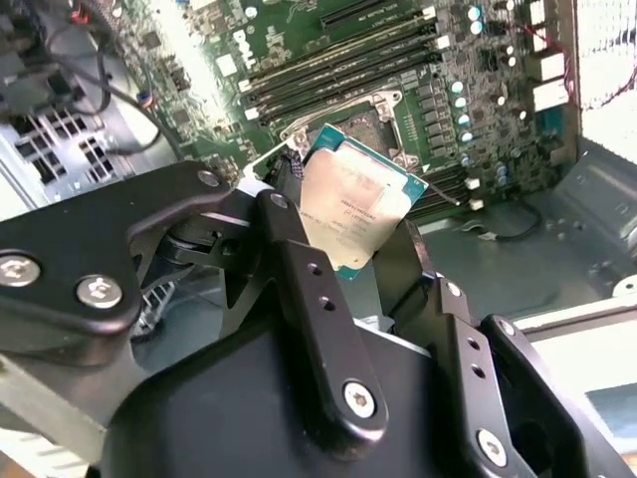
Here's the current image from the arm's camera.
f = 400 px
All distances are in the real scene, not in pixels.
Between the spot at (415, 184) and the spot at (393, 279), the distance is four centimetres.
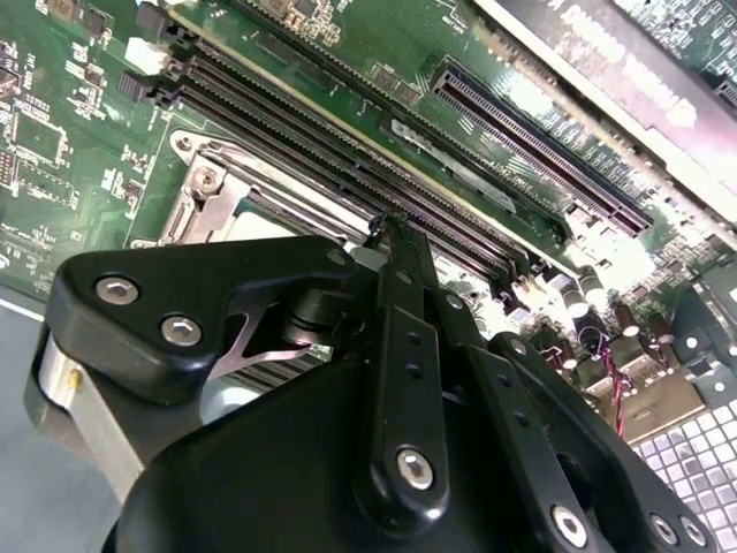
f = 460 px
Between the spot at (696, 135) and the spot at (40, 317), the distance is twenty-six centimetres.
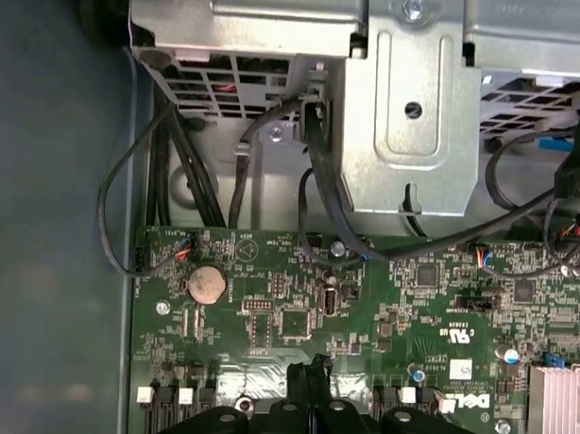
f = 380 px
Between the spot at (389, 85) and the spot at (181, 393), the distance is seventeen centimetres.
